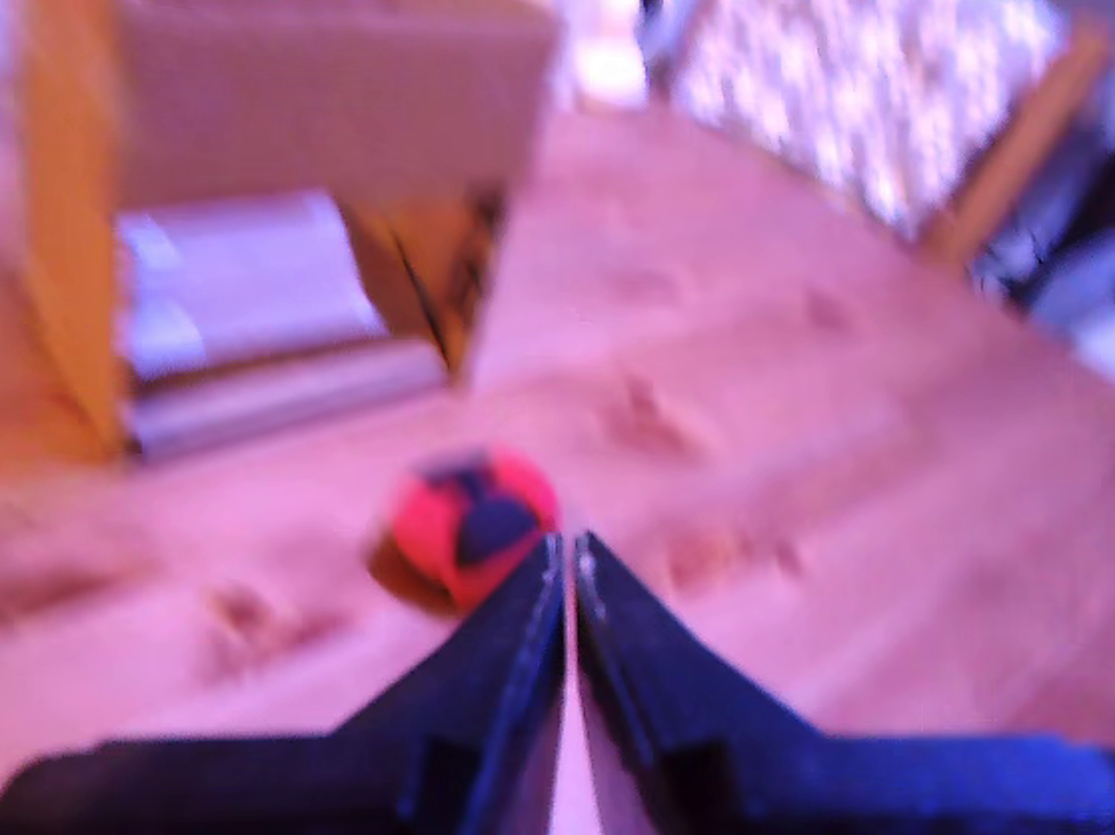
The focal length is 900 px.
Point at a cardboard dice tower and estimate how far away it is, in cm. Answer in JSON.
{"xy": [282, 110], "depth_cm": 28.4}
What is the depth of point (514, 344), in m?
0.407
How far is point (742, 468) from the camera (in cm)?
37.7
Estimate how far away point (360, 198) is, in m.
0.323
